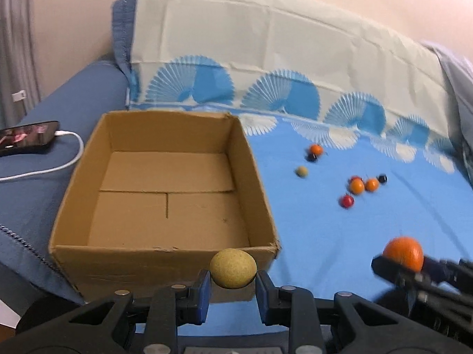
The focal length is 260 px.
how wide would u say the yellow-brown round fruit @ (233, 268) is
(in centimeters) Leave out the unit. 2.8
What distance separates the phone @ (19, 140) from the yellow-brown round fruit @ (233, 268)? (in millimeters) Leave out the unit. 410
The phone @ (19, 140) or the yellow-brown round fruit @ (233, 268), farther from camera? phone
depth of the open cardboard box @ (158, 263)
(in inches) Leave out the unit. 11.3
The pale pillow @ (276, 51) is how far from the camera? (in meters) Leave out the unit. 0.676
